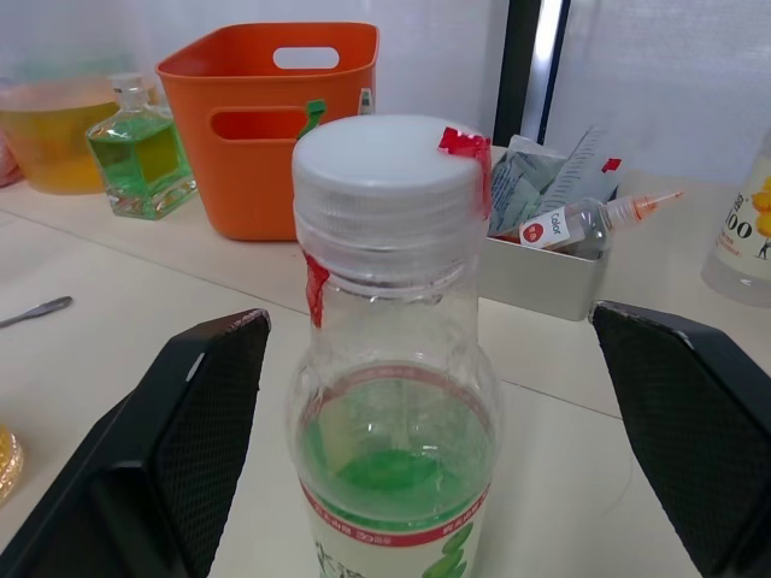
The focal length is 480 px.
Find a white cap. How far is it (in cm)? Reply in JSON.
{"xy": [387, 205], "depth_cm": 7.3}
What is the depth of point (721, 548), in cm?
6.5
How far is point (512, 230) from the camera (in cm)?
34.9
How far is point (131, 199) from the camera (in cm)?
46.3
